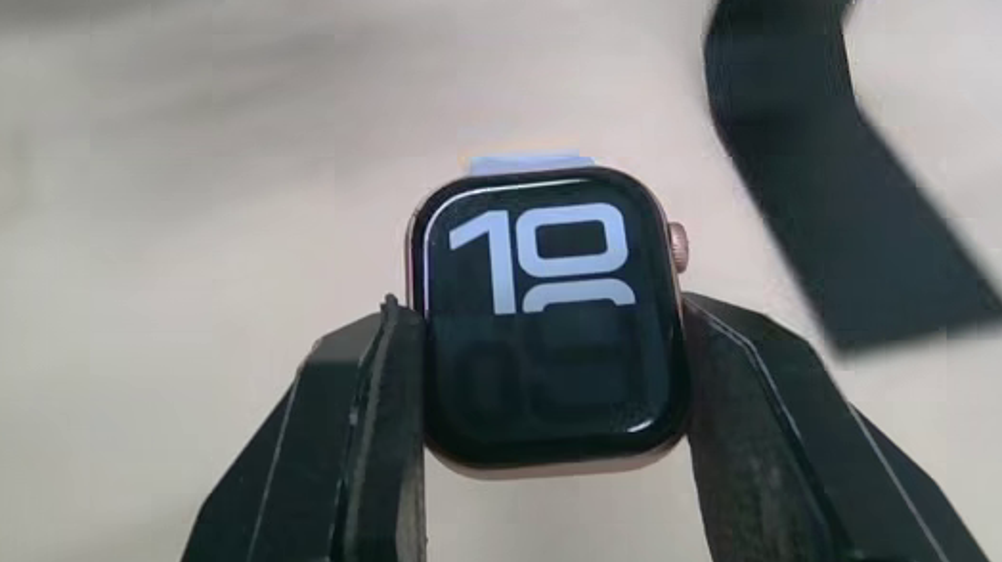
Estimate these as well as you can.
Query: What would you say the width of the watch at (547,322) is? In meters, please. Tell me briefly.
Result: The real width of the watch at (547,322) is roughly 0.032 metres.
